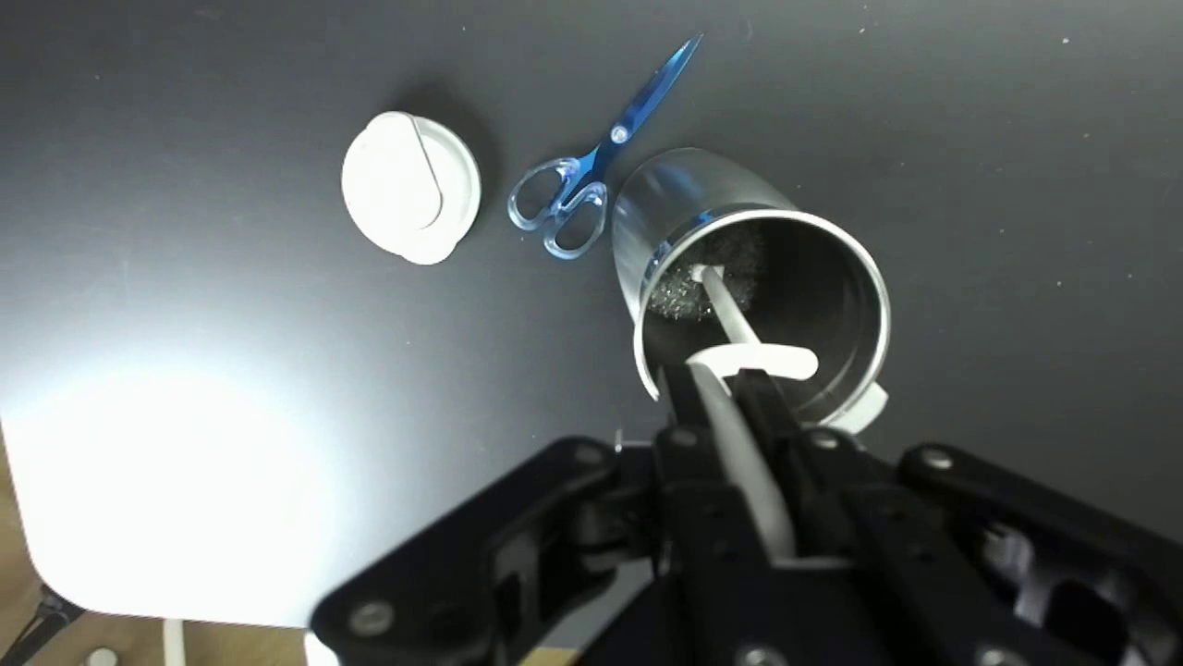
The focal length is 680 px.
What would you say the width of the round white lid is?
8.8 cm
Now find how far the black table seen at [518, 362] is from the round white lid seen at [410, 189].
13.9 cm
